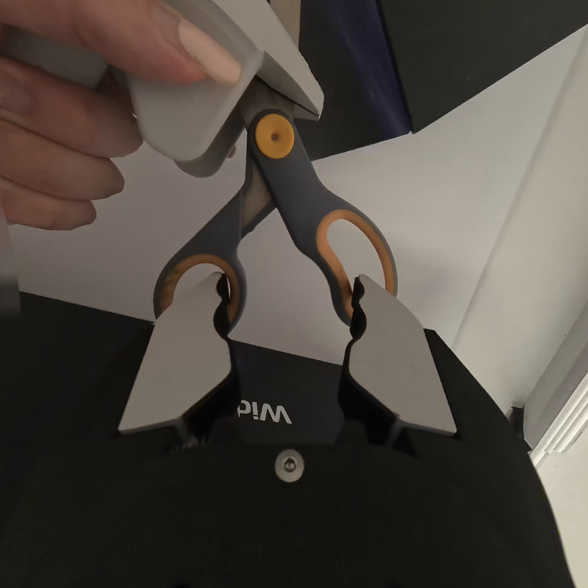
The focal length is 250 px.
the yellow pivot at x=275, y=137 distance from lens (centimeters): 10.4
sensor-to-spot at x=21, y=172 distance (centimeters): 8.7
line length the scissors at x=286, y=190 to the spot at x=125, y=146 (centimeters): 7.1
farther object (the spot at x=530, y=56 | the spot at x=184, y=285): spot at x=184, y=285
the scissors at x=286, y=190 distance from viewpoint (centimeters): 10.8
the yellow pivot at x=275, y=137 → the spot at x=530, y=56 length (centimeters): 13.7
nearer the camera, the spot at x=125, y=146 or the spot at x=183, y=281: spot at x=125, y=146
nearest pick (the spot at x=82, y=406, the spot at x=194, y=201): spot at x=82, y=406
